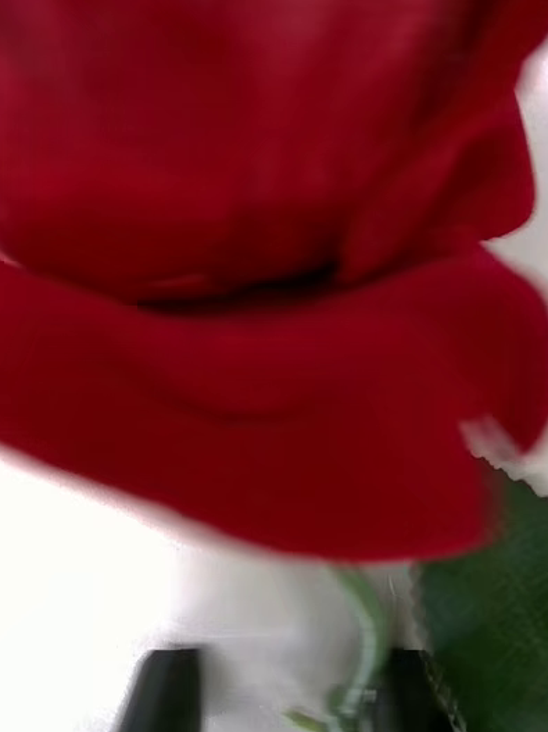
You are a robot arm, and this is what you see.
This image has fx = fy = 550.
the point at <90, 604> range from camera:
10.7 cm
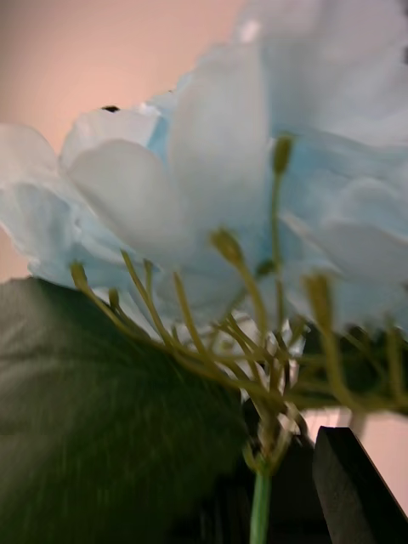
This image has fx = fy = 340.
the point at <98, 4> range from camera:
187.5 cm
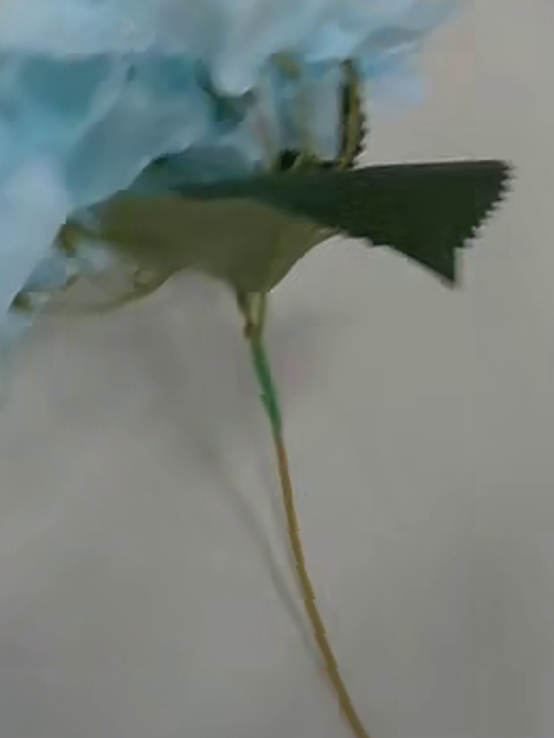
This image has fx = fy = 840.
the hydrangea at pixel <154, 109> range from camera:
17.1 cm
